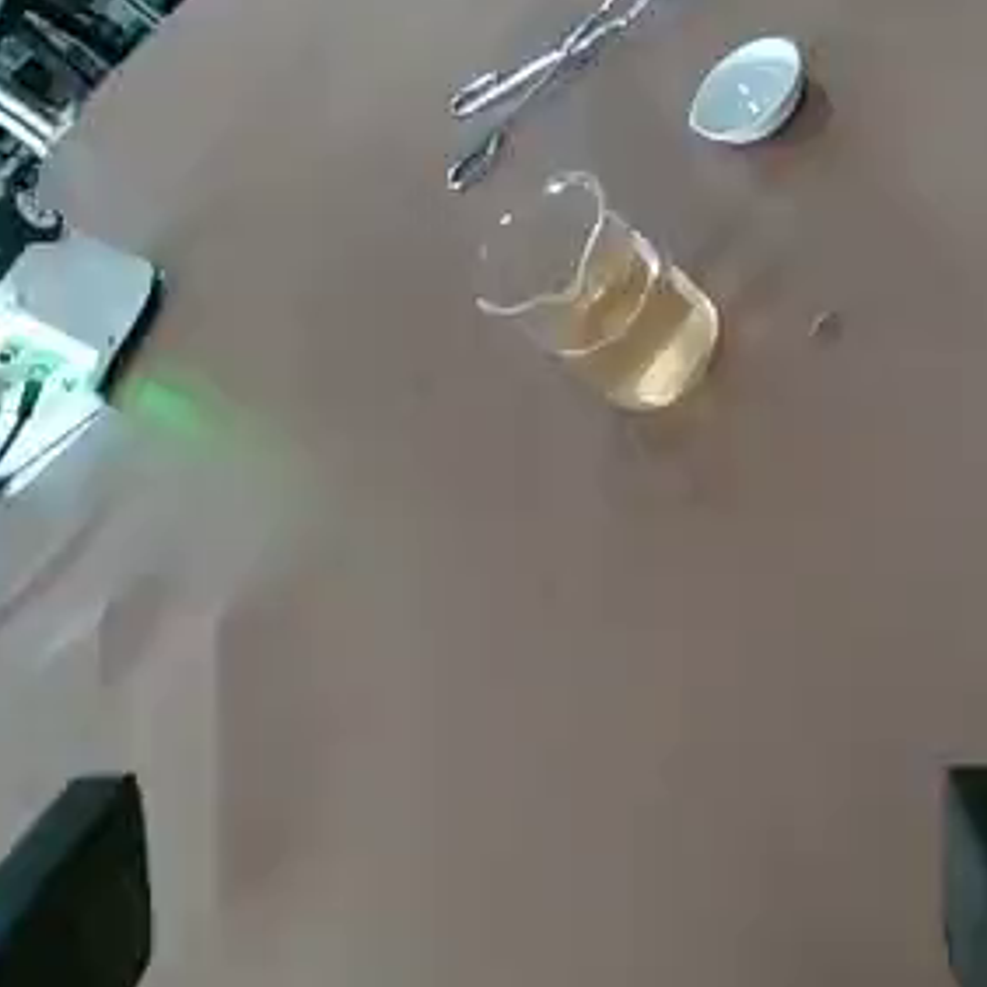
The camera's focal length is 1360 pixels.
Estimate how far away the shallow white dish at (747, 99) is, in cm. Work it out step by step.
Physical span ≈ 6.5 cm
Edge pixels: (707, 139), (796, 50)
Span in pixels = √((796 − 707)² + (139 − 50)²) = 126 px
Depth = focal length × physical span / span in pixels = 1360 × 6.5 / 126 = 70.2 cm
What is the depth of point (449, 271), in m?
0.860
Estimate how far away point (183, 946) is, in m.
0.646
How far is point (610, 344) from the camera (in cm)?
62.1
